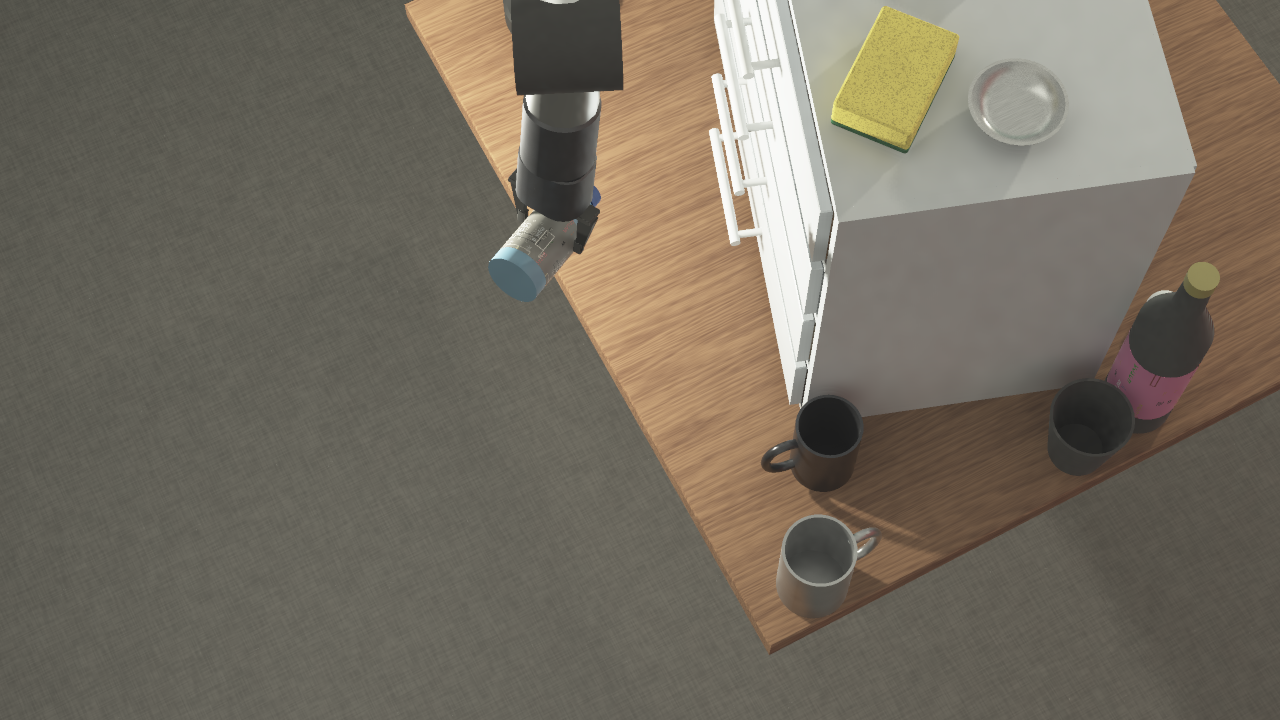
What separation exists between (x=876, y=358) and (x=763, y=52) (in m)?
0.32

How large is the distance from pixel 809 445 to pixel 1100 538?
1036 millimetres

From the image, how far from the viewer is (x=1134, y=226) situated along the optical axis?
1.88 meters

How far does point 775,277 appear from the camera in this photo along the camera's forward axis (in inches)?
85.24

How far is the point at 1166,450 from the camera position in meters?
3.13

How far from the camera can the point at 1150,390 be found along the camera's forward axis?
2095 mm

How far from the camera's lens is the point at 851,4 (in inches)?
73.48

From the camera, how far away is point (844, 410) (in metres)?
2.13

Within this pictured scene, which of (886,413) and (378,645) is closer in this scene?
(886,413)

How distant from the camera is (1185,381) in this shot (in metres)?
2.08

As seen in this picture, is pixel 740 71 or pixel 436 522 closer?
pixel 740 71

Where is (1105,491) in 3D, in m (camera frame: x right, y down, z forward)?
(0.694, 0.196, 3.109)

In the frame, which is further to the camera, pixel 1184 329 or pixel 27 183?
pixel 27 183

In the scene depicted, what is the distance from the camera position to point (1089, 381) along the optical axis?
6.976 ft

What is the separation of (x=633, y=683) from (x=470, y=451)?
434 millimetres

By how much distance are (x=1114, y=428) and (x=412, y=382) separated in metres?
1.33

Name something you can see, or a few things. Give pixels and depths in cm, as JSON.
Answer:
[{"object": "bottle", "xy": [534, 254], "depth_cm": 184.3}, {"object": "cup", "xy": [1088, 425], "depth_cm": 219.4}]

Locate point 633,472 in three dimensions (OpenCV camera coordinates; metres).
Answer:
(-0.010, 0.169, 3.126)
